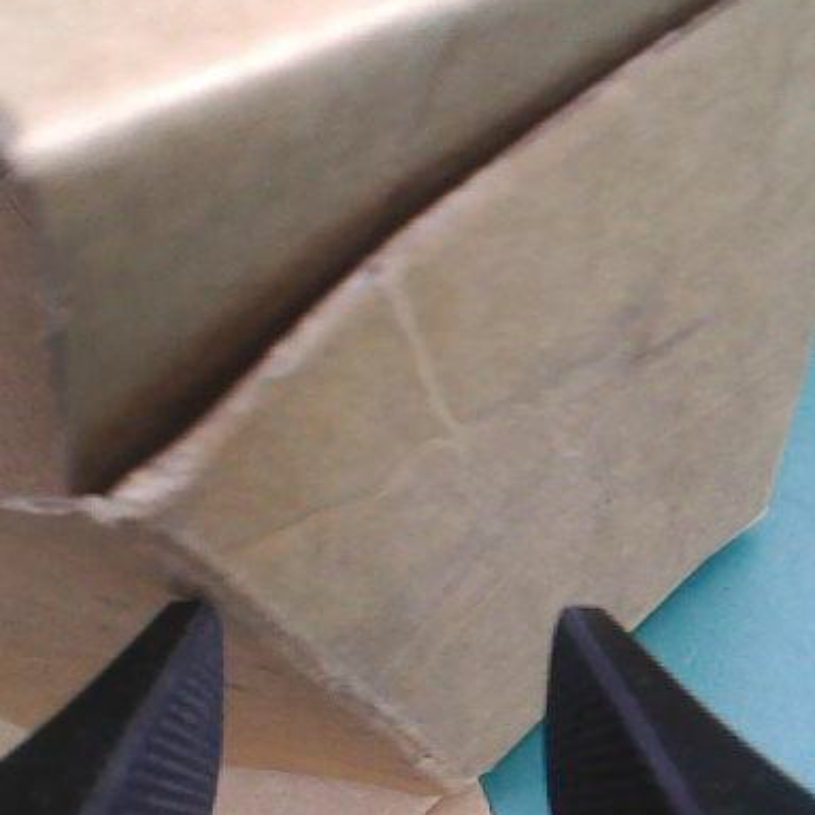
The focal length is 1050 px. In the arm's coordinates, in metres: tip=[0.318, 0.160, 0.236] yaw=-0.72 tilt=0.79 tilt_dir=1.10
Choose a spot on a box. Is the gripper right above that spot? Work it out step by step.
Box: at (424, 269)
Where the gripper would land: (524, 770)
Offset right in the image: about 0.010 m (measured in the arm's xy plane; from this camera angle, the point appears left of the landing spot)
Offset up in the image: about 0.037 m
Image right, in the arm's axes = (cos(yaw), sin(yaw)) = (cos(-0.72), sin(-0.72)) = (0.752, -0.659)
Image up, in the arm's axes = (-sin(yaw), cos(yaw)) = (0.659, 0.752)
Move = offset right * image right + offset up * image up = 0.010 * (0.752, -0.659) + 0.037 * (0.659, 0.752) = (0.032, 0.021) m
New position = tip + move = (0.318, 0.160) + (0.032, 0.021) = (0.350, 0.181) m
Distance to move = sqrt(0.032^2 + 0.021^2) = 0.038 m
Lined up (within 0.02 m)? 0.038 >= 0.02, so no
